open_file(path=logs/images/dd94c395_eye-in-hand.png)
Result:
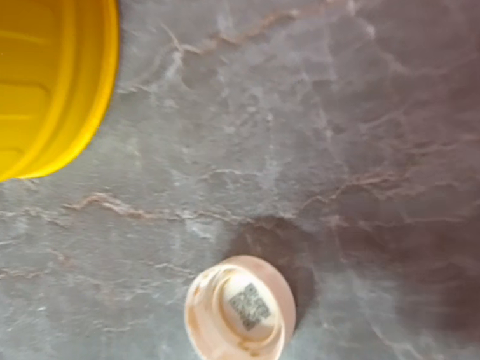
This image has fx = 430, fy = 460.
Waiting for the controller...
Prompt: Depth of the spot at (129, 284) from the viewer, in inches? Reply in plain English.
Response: The depth of the spot at (129, 284) is 6.1 inches.

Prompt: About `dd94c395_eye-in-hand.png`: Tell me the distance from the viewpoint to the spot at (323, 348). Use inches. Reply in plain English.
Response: Looking through the camera, the spot at (323, 348) is about 4.9 inches away.

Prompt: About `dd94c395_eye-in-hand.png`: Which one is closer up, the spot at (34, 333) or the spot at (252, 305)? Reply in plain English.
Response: Between the spot at (34, 333) and the spot at (252, 305), the one closer to the camera is the spot at (252, 305).

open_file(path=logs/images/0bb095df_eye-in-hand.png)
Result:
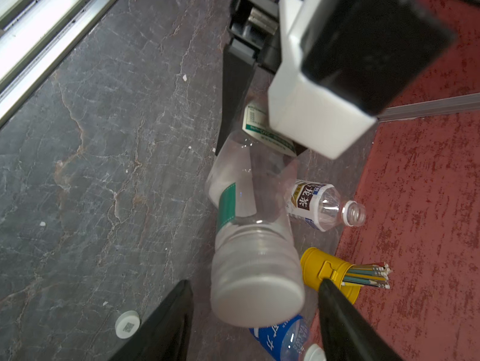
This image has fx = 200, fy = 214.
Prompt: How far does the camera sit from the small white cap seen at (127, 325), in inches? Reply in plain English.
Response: The small white cap seen at (127, 325) has a depth from the camera of 11.8 inches.

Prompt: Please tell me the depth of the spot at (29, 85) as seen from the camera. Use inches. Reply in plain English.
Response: In this image, the depth of the spot at (29, 85) is roughly 9.4 inches.

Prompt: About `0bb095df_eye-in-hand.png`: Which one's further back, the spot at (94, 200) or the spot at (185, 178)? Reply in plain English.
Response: For the spot at (94, 200) versus the spot at (185, 178), the deeper object is the spot at (185, 178).

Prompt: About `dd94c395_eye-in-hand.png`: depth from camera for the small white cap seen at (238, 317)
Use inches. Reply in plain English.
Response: The small white cap seen at (238, 317) sits 5.4 inches from the camera.

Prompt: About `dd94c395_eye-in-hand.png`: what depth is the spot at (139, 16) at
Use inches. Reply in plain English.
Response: From the lens, the spot at (139, 16) is about 5.6 inches away.

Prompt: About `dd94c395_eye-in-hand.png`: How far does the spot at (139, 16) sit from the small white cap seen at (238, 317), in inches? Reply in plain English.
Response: The distance separating the small white cap seen at (238, 317) and the spot at (139, 16) is roughly 3.8 inches.

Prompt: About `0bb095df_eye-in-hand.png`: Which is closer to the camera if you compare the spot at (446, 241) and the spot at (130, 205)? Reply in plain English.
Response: Of the spot at (446, 241) and the spot at (130, 205), the lower depth value goes to the spot at (130, 205).

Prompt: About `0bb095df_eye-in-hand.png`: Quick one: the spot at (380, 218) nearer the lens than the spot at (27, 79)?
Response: no

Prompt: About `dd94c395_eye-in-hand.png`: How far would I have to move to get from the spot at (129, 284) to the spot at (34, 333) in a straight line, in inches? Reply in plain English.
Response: The spot at (129, 284) and the spot at (34, 333) sit about 2.1 inches from each other.

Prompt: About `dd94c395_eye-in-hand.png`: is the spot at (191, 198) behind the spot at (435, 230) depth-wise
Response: yes

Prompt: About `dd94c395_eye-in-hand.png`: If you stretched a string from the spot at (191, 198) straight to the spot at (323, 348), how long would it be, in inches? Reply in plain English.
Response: The spot at (323, 348) lies at a distance from the spot at (191, 198) of about 2.3 inches.

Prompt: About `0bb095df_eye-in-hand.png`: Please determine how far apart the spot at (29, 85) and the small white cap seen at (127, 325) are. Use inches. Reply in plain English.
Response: The segment joining the spot at (29, 85) and the small white cap seen at (127, 325) has a length of 12.0 inches.

